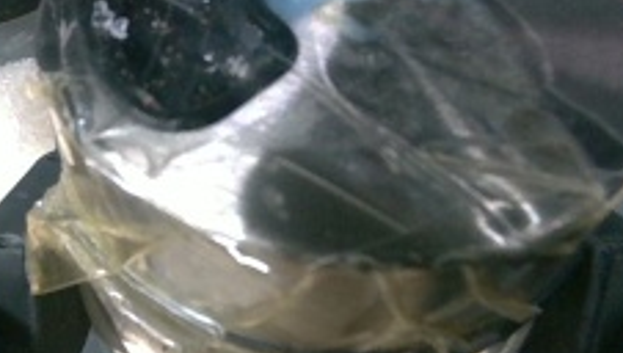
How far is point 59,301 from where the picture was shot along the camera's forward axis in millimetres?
74

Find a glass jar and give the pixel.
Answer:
(354,73)

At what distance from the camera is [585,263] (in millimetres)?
78

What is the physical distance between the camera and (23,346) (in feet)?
0.229

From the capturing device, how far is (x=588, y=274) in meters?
0.078
